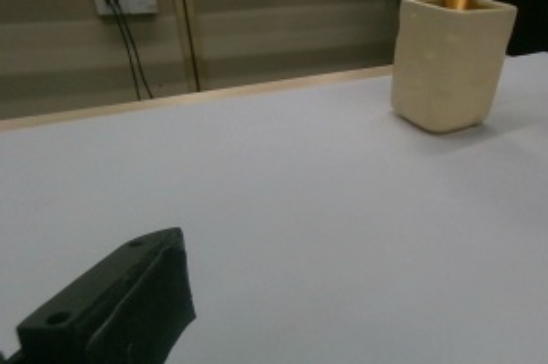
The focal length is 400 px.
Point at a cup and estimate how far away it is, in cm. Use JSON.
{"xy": [450, 45], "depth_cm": 33.0}
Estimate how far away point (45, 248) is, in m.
0.237
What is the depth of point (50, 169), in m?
0.310
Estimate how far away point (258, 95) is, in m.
0.453
